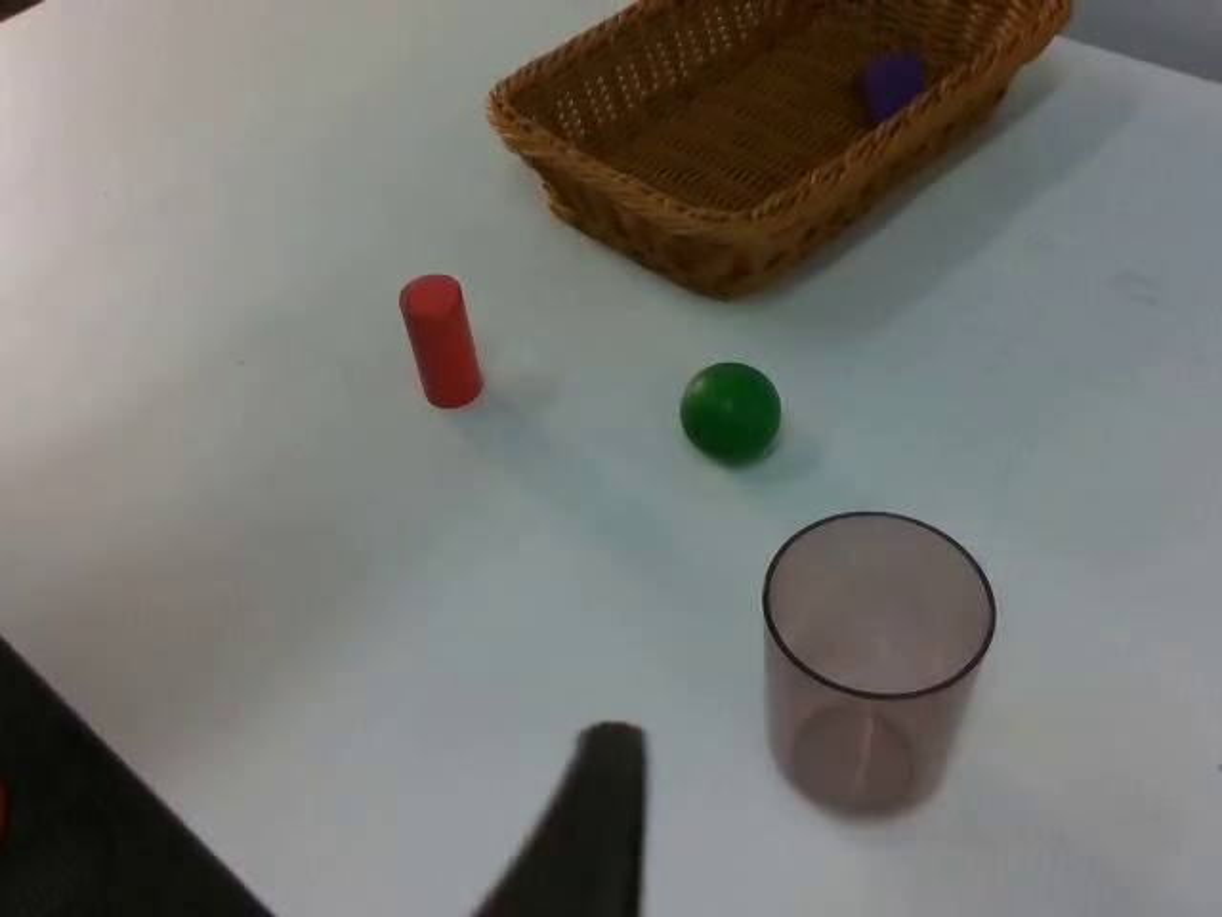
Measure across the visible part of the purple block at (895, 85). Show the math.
Real span: about 3.6 cm
Edges: (863, 96), (923, 76)
Apparent span = sqrt((923 - 863)^2 + (96 - 76)^2) = 63 px
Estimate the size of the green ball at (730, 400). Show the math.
Real span: about 4.3 cm
Edges: (730, 363), (730, 463)
Apparent span = 463 - 363 = 100 px
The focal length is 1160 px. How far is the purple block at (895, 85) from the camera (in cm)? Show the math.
Depth = focal length * real span / apparent span = 1160 * 3.6 / 63 = 66.3 cm
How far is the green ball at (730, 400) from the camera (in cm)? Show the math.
Depth = focal length * real span / apparent span = 1160 * 4.3 / 100 = 49.9 cm
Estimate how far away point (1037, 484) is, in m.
0.504
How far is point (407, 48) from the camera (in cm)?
78.2
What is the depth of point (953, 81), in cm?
60.1
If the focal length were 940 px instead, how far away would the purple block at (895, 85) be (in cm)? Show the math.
Depth = focal length * real span / apparent span = 940 * 3.6 / 63 = 53.7 cm
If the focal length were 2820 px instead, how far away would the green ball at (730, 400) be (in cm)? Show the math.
Depth = focal length * real span / apparent span = 2820 * 4.3 / 100 = 121.3 cm
